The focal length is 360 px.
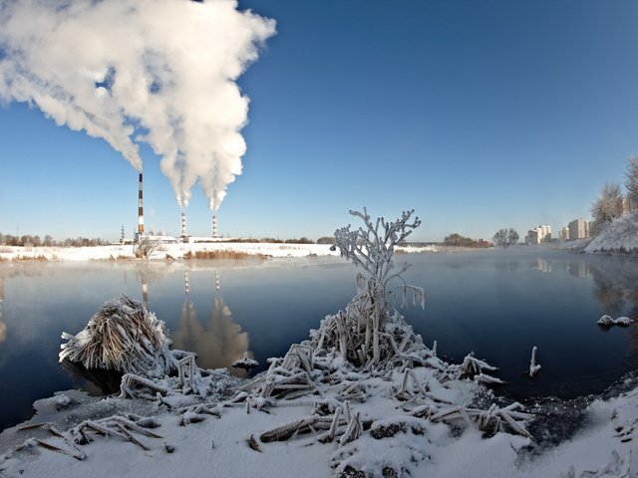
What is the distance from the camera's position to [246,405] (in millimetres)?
5059

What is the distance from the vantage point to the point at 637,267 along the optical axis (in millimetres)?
28344

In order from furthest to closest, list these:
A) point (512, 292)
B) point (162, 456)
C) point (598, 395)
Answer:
1. point (512, 292)
2. point (598, 395)
3. point (162, 456)

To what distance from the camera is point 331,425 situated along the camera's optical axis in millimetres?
4281

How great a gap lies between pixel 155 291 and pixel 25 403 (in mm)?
13404

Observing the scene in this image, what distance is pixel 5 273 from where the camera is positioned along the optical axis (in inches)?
1228

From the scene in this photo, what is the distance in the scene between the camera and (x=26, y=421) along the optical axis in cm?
558

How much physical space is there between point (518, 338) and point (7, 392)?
40.2 ft

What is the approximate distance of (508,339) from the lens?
10.2 metres

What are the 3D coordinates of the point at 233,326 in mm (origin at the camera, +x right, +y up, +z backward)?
(-2833, -2899, -11938)

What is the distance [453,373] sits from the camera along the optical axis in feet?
23.0

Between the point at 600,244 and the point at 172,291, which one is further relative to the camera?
the point at 600,244

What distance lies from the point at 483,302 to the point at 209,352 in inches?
474

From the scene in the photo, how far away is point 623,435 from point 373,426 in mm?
2553

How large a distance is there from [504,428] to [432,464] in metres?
1.19

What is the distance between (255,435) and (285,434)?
1.18 ft

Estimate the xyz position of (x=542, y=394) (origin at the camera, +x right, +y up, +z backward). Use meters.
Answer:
(3.93, -2.74, -6.31)

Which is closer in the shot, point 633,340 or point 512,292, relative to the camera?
point 633,340

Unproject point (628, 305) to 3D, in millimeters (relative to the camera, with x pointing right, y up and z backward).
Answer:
(12269, -2628, -14234)

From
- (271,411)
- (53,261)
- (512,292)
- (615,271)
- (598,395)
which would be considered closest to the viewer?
(271,411)

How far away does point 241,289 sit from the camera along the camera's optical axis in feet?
65.5

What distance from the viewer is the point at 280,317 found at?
13219 millimetres

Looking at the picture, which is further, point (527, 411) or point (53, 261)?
point (53, 261)
